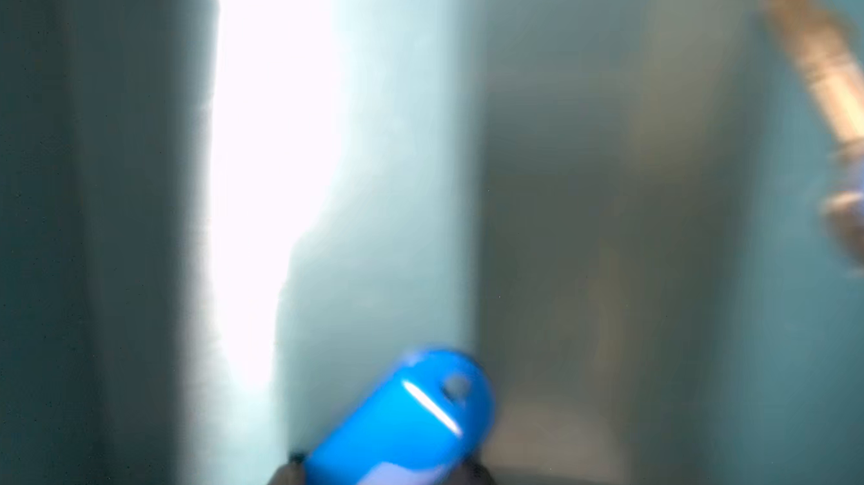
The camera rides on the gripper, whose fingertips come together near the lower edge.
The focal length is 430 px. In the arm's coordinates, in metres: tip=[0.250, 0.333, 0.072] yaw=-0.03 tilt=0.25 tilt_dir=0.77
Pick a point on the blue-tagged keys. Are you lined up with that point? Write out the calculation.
Blue-tagged keys: pixel (396, 433)
Where the gripper would land: (381, 483)
Offset right in the image ~ 0.001 m
Offset up in the image ~ 0.019 m
Image right, in the arm's axes = (cos(yaw), sin(yaw)) = (cos(-0.03), sin(-0.03)) = (1.000, -0.030)
Image up, in the arm's axes = (-sin(yaw), cos(yaw)) = (0.030, 1.000)
Move = offset right * image right + offset up * image up = 0.001 * (1.000, -0.030) + 0.019 * (0.030, 1.000) = (0.002, 0.019) m
Goal = tip + move = (0.250, 0.333) + (0.002, 0.019) = (0.252, 0.352) m
Length of the move = sqrt(0.002**2 + 0.019**2) = 0.019 m
Lined up (within 0.02 m)? 0.019 < 0.02, so yes
